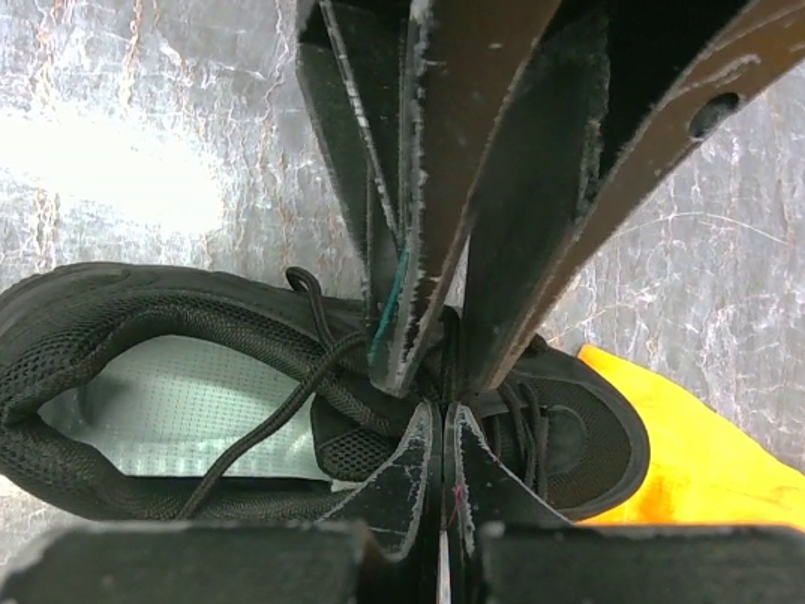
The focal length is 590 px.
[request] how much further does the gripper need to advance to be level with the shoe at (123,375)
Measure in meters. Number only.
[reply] 0.037
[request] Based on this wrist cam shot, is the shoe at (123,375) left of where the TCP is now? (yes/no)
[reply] yes
